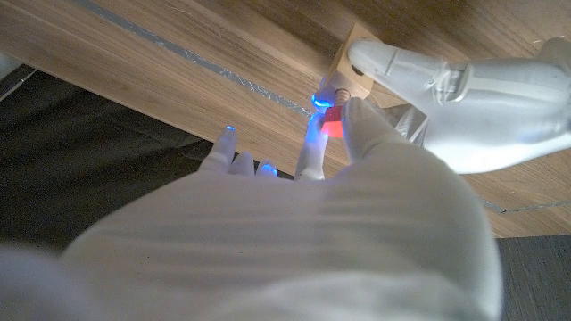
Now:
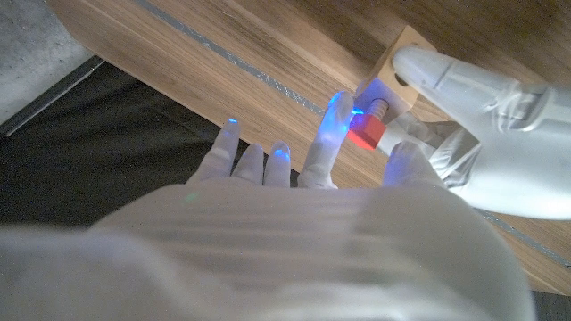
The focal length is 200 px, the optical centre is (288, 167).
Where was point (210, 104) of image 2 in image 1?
[171, 108]
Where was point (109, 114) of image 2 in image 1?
[50, 130]
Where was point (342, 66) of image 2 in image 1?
[301, 56]
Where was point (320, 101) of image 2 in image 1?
[285, 92]
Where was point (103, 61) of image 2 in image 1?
[35, 71]
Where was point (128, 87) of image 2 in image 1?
[70, 98]
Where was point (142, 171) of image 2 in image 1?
[100, 188]
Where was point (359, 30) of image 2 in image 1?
[312, 21]
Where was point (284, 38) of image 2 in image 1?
[242, 32]
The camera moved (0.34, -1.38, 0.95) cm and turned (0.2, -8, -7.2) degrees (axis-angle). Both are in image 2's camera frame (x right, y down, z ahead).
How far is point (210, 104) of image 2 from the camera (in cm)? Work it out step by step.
Same point in image 1: (171, 108)
Lens distortion: small
Without the rotation = (171, 108) rotated by (-0.2, 8, 7.2) degrees = (213, 101)
Disparity in x = 213 − 210 = 3 px, too small to triangulate
Depth ≈ 48.4 cm
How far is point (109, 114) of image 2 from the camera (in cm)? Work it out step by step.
Same point in image 1: (50, 130)
Lens distortion: small
Without the rotation = (50, 130) rotated by (-0.2, 8, 7.2) degrees = (114, 112)
Disparity in x = 114 − 109 = 5 px, too small to triangulate
Depth ≈ 49.0 cm
